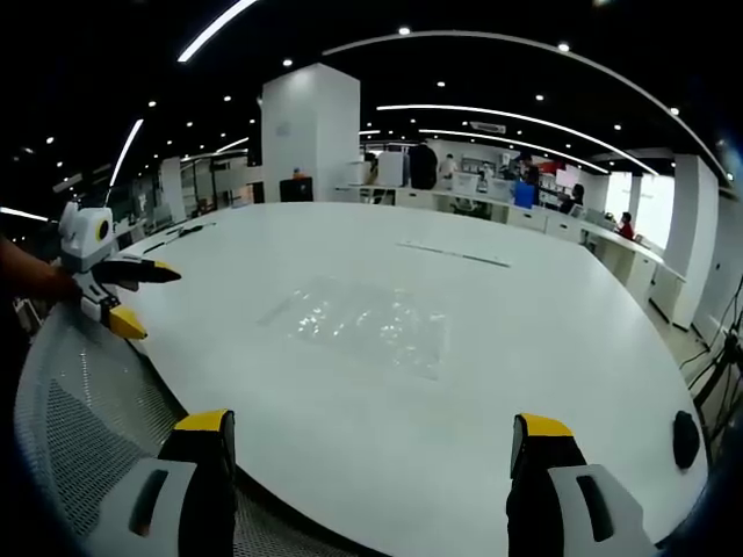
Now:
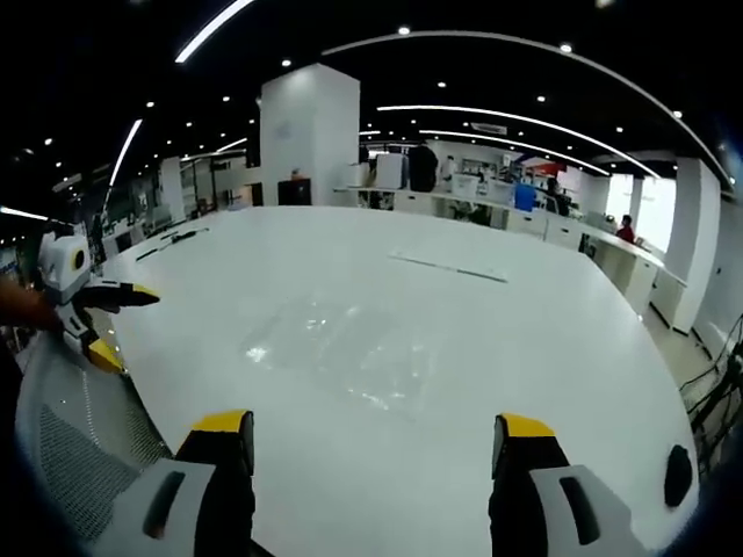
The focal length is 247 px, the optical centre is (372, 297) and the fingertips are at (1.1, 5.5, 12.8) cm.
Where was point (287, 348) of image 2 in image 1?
[303, 325]
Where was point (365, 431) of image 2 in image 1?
[386, 395]
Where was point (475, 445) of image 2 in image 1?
[492, 415]
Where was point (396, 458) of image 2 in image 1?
[419, 419]
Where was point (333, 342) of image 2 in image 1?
[349, 317]
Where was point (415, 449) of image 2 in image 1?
[436, 411]
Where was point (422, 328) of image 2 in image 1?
[434, 304]
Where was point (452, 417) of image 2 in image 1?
[468, 382]
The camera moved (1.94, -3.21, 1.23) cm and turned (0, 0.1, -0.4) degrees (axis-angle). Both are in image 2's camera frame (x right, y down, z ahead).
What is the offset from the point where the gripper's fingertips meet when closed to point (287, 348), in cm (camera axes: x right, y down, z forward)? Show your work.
Same point in image 1: (303, 325)
Lens distortion: too large to triangulate
Depth by eye: about 30.3 cm
Right of the camera: about -11.0 cm
Down from the camera: about 6.6 cm
Offset = (right, down, depth) - fingertips = (-11.0, 6.6, 30.3) - (1.1, 5.5, 12.8) = (-12.1, 1.1, 17.5) cm
Between the fingers? no
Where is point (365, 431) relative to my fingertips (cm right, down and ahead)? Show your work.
Same point in image 1: (386, 395)
Lens distortion: too large to triangulate
Depth by eye: about 20.5 cm
Right of the camera: about -0.7 cm
Down from the camera: about 12.3 cm
Offset = (right, down, depth) - fingertips = (-0.7, 12.3, 20.5) - (1.1, 5.5, 12.8) = (-1.8, 6.8, 7.7) cm
Between the fingers? no
